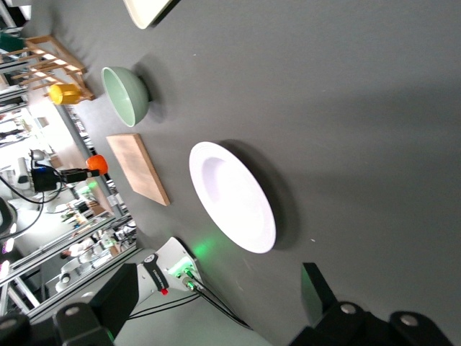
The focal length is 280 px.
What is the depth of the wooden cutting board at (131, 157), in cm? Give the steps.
True size ≈ 24.2 cm
Edges: (121, 134), (151, 199)
Size in the image = √((151 - 121)² + (199 - 134)²) = 72 px
Depth = focal length · true size / size in the image = 280 · 24.2 / 72 = 94.1 cm
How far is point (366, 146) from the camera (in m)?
0.280
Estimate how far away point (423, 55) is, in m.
0.210
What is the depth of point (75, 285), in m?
1.395
